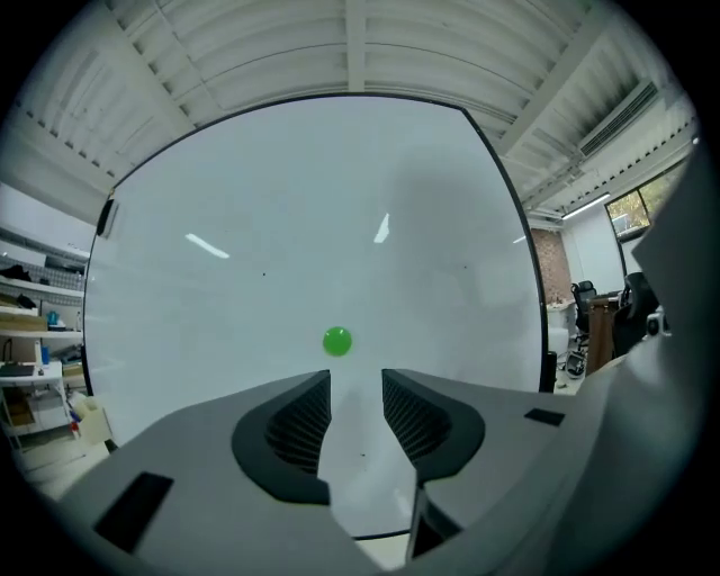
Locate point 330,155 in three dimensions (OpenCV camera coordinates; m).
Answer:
(-0.040, -0.191, 0.211)

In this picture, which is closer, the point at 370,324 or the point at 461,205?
the point at 370,324

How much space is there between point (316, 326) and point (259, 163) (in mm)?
258

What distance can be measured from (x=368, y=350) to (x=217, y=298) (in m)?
0.193

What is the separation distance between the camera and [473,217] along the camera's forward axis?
0.206m

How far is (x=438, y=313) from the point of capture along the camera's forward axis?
0.604ft

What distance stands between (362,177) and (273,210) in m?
0.126

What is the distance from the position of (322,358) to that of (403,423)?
11.8 cm

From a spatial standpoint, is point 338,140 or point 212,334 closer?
point 212,334

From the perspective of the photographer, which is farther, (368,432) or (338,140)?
(338,140)

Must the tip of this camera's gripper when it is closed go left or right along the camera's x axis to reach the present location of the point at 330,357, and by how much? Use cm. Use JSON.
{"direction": "left", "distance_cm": 3.7}

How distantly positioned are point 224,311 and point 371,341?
0.179 meters

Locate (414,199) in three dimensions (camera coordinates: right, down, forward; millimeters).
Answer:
(76, -115, 205)

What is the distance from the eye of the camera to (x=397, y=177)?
20.9 centimetres

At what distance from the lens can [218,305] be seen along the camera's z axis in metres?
0.175

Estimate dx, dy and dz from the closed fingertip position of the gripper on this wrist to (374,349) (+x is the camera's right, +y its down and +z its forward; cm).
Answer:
(1.0, 1.5, 6.6)

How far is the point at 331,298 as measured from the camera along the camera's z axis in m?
0.182

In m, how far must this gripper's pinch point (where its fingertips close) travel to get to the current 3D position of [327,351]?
0.076

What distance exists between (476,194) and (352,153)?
0.199m

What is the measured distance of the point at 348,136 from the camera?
0.218 m

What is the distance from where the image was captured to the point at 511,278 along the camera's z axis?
19.6 centimetres

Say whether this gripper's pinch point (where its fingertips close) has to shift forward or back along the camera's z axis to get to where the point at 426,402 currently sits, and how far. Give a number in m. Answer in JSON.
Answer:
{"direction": "back", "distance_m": 0.053}

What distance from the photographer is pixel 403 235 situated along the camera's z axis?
0.196m

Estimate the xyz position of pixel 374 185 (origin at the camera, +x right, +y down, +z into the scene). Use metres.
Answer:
(0.022, -0.135, 0.205)

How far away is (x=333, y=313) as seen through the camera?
18.0 cm
